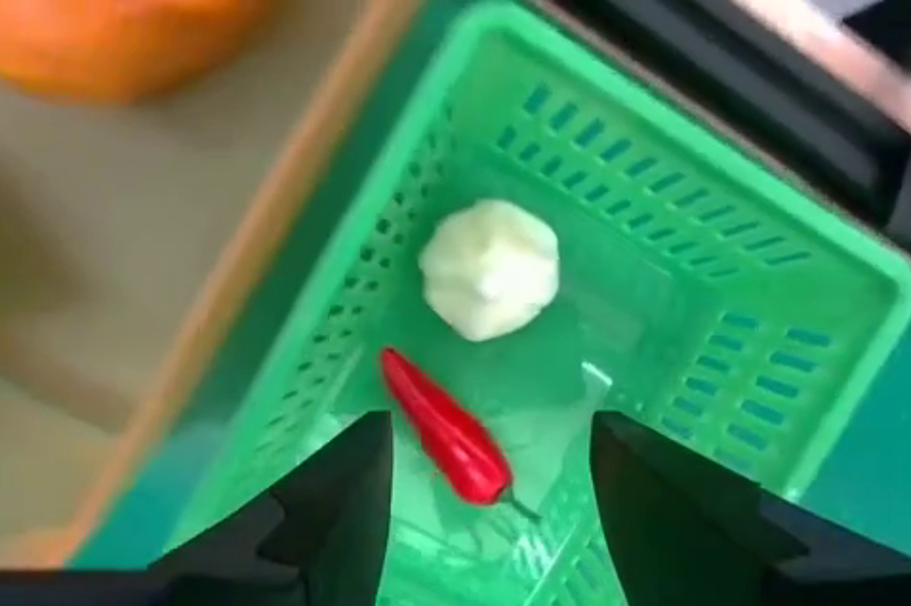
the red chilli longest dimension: 5.4 cm
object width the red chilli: 1.7 cm
